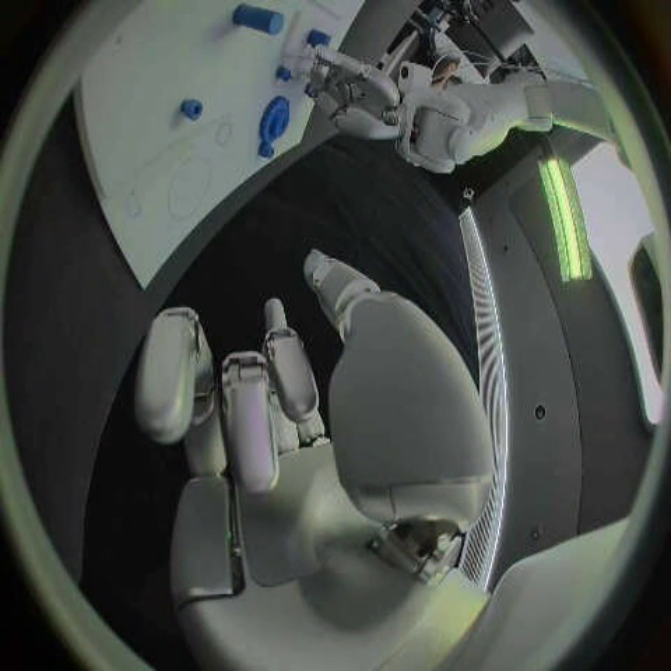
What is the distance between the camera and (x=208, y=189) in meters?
0.182

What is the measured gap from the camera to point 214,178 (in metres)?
0.179
